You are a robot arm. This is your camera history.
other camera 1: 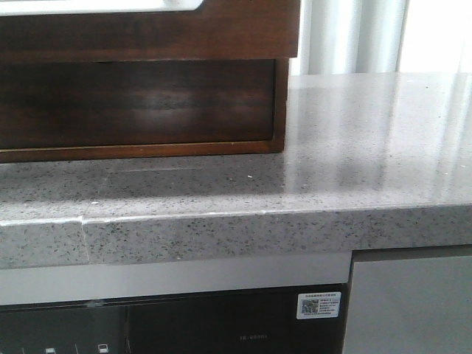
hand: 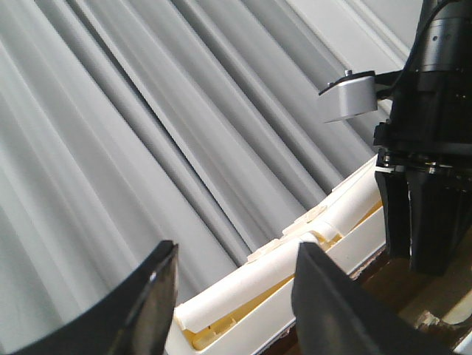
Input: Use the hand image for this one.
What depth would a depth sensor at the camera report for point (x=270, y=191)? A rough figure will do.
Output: 0.93 meters.
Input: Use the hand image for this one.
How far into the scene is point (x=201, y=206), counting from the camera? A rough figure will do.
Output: 0.90 meters.
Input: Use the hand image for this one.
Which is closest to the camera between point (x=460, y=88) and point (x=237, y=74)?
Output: Point (x=460, y=88).
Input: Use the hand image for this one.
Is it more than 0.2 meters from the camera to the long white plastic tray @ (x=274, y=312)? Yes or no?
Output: Yes.
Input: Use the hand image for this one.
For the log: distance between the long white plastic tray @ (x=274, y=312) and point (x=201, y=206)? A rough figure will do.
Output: 0.59 meters.
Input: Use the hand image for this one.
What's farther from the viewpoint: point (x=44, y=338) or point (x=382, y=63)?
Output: Point (x=382, y=63).
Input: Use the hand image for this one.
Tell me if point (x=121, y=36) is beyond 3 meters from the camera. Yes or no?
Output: No.
